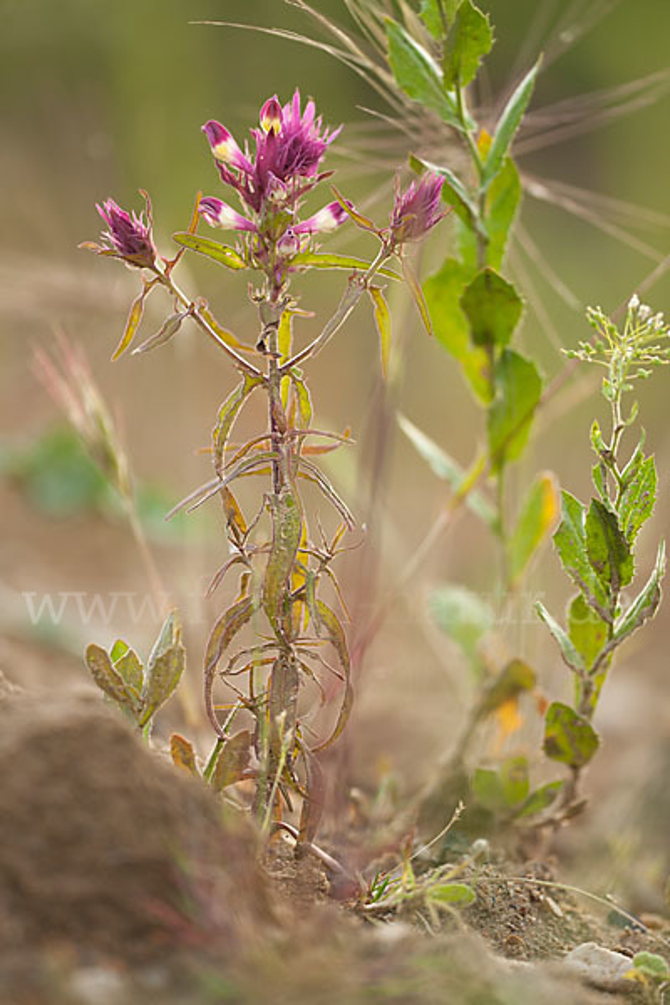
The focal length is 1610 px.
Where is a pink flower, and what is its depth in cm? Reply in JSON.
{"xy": [126, 235], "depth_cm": 46.0}
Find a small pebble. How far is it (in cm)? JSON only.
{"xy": [600, 967], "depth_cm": 47.6}
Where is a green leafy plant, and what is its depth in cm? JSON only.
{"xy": [265, 454], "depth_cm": 48.1}
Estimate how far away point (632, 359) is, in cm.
49.9
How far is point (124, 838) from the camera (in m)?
0.393
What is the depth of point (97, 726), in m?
0.407
